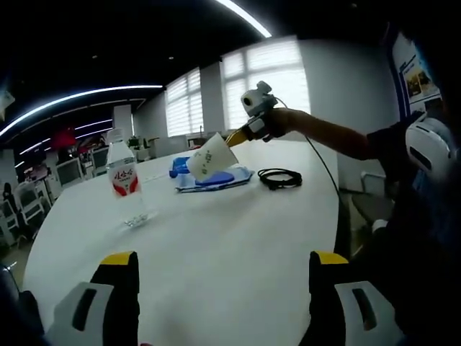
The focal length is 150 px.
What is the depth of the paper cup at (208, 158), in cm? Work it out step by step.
True span ≈ 5.3 cm
Edges: (201, 147), (217, 171)
Span in the image = √((217 − 201)² + (171 − 147)²) = 29 px
Depth = focal length × true span / span in the image = 150 × 5.3 / 29 = 27.4 cm
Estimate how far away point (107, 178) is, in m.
0.673
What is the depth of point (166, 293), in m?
0.118
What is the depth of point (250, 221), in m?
0.243
